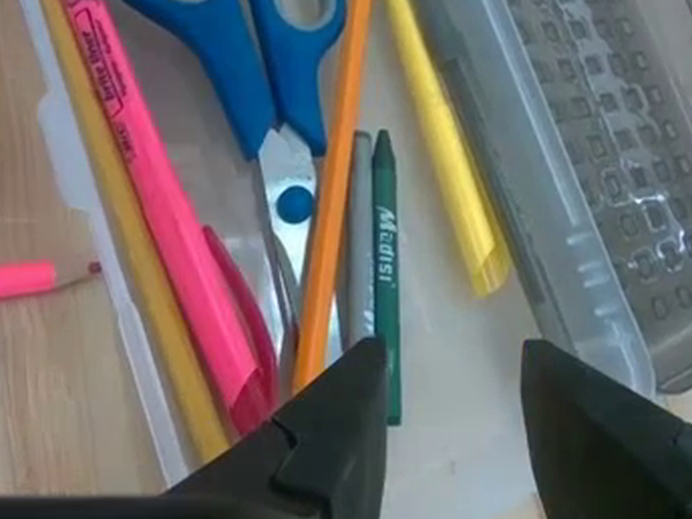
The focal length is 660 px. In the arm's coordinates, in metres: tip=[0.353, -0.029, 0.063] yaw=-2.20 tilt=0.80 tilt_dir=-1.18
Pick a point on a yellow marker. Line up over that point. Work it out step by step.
Yellow marker: at (479, 238)
Spot straight below the gripper: (292, 397)
Offset right in the image ≈ 0.054 m
Offset up in the image ≈ 0.049 m
Image right, in the arm's axes = (cos(yaw), sin(yaw)) = (cos(-2.20), sin(-2.20)) = (-0.589, -0.808)
Image up, in the arm's axes = (-sin(yaw), cos(yaw)) = (0.808, -0.589)
Move = offset right · image right + offset up · image up = 0.054 · (-0.589, -0.808) + 0.049 · (0.808, -0.589) = (0.008, -0.072) m
Goal = tip + move = (0.353, -0.029) + (0.008, -0.072) = (0.361, -0.101) m
Length of the move = √(0.008² + (-0.072)²) = 0.072 m
Lined up before moving (within 0.02 m)? 0.072 ≥ 0.02, so no
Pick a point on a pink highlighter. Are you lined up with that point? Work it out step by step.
Pink highlighter: at (194, 270)
Spot straight below the gripper: (292, 397)
Offset right in the image ≈ -0.031 m
Offset up in the image ≈ 0.028 m
Image right, in the arm's axes = (cos(yaw), sin(yaw)) = (cos(-2.20), sin(-2.20)) = (-0.589, -0.808)
Image up, in the arm's axes = (-sin(yaw), cos(yaw)) = (0.808, -0.589)
Move = offset right · image right + offset up · image up = -0.031 · (-0.589, -0.808) + 0.028 · (0.808, -0.589) = (0.041, 0.009) m
Goal = tip + move = (0.353, -0.029) + (0.041, 0.009) = (0.394, -0.020) m
Length of the move = √(0.041² + 0.009²) = 0.042 m
Lined up (within 0.02 m)? 0.042 ≥ 0.02, so no
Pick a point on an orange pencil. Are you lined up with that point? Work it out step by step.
Orange pencil: at (355, 49)
Spot straight below the gripper: (292, 397)
Offset right in the image ≈ 0.010 m
Offset up in the image ≈ 0.102 m
Image right, in the arm's axes = (cos(yaw), sin(yaw)) = (cos(-2.20), sin(-2.20)) = (-0.589, -0.808)
Image up, in the arm's axes = (-sin(yaw), cos(yaw)) = (0.808, -0.589)
Move = offset right · image right + offset up · image up = 0.010 · (-0.589, -0.808) + 0.102 · (0.808, -0.589) = (0.077, -0.068) m
Goal = tip + move = (0.353, -0.029) + (0.077, -0.068) = (0.430, -0.097) m
Length of the move = √(0.077² + (-0.068)²) = 0.103 m
Lined up (within 0.02 m)? 0.103 ≥ 0.02, so no
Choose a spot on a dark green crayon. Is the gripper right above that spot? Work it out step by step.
Dark green crayon: at (385, 163)
Spot straight below the gripper: (292, 397)
Offset right in the image ≈ 0.022 m
Offset up in the image ≈ 0.069 m
Image right, in the arm's axes = (cos(yaw), sin(yaw)) = (cos(-2.20), sin(-2.20)) = (-0.589, -0.808)
Image up, in the arm's axes = (-sin(yaw), cos(yaw)) = (0.808, -0.589)
Move = offset right · image right + offset up · image up = 0.022 · (-0.589, -0.808) + 0.069 · (0.808, -0.589) = (0.043, -0.058) m
Goal = tip + move = (0.353, -0.029) + (0.043, -0.058) = (0.396, -0.087) m
Length of the move = √(0.043² + (-0.058)²) = 0.072 m
Lined up (within 0.02 m)? 0.072 ≥ 0.02, so no
